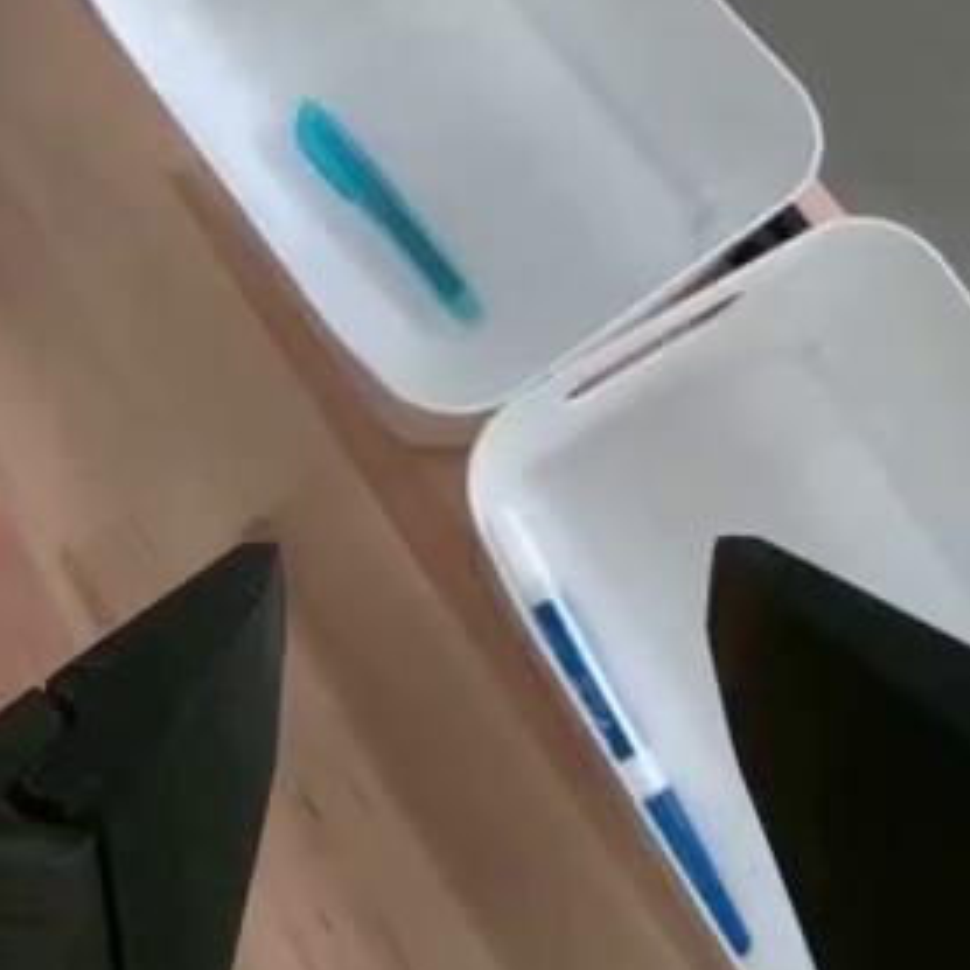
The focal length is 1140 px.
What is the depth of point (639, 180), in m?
0.376
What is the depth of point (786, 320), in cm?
32.8
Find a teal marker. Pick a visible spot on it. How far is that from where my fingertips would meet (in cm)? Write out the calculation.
Where the fingertips would meet: pixel (510, 584), depth ≈ 10.9 cm
Teal marker: pixel (383, 204), depth ≈ 36.6 cm
Ahead = object depth − fingertip depth = 36.6 − 10.9 = 25.7 cm
Right of the fingertips ≈ -1.6 cm
Down from the fingertips ≈ -7.9 cm
Distance = √(ahead² + right² + down²) = √(25.7² + (-1.6)² + (-7.9)²) = 26.9 cm
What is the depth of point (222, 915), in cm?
8.3
